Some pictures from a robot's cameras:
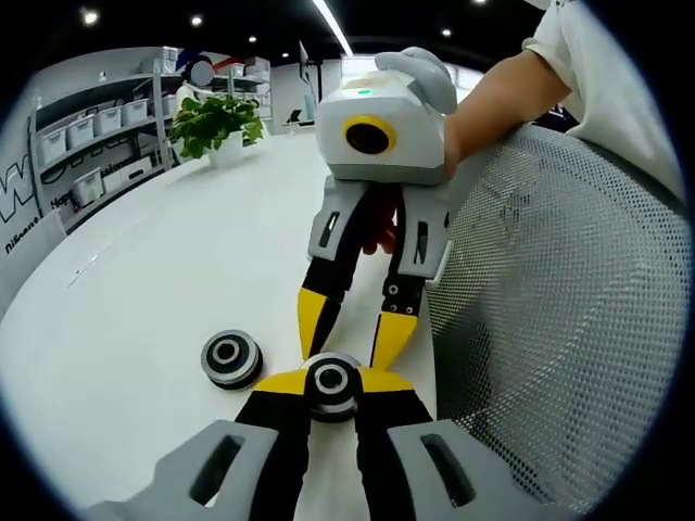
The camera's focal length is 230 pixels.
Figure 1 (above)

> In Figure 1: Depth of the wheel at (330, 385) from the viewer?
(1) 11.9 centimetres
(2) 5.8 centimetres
(1) 11.9 centimetres
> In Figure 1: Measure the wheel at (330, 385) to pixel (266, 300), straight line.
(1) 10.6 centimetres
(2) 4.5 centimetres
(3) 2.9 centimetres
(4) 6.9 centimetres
(1) 10.6 centimetres
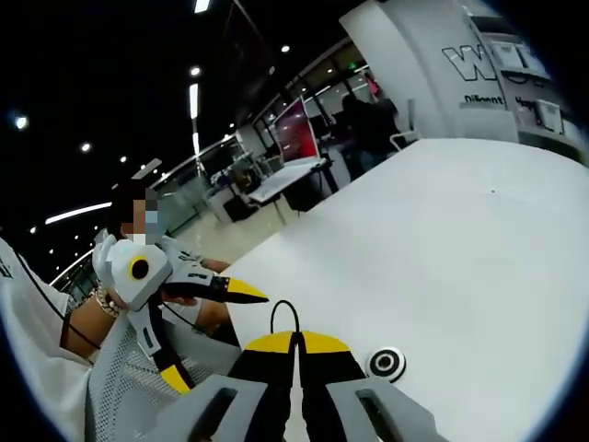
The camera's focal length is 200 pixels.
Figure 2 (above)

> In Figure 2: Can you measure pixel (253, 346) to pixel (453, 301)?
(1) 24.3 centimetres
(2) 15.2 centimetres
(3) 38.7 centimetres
(1) 24.3 centimetres
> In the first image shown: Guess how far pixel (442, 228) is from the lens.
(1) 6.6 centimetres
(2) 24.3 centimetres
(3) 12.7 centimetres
(3) 12.7 centimetres
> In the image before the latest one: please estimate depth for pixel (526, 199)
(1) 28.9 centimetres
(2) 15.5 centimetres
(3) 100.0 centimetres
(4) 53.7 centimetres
(2) 15.5 centimetres
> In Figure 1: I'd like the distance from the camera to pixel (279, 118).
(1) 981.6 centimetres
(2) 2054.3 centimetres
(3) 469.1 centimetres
(3) 469.1 centimetres
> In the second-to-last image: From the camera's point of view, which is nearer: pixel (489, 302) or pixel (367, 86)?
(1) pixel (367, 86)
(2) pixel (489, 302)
(1) pixel (367, 86)
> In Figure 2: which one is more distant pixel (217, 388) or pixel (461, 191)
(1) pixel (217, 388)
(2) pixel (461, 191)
(2) pixel (461, 191)
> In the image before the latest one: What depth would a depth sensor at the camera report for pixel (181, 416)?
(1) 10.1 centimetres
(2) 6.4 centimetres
(1) 10.1 centimetres
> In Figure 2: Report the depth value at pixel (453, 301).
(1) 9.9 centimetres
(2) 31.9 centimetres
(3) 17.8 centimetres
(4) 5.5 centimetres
(3) 17.8 centimetres
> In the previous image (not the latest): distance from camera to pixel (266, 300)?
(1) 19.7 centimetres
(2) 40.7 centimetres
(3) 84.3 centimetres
(1) 19.7 centimetres
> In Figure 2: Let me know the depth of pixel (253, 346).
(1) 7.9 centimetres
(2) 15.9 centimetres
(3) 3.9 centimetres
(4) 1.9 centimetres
(1) 7.9 centimetres
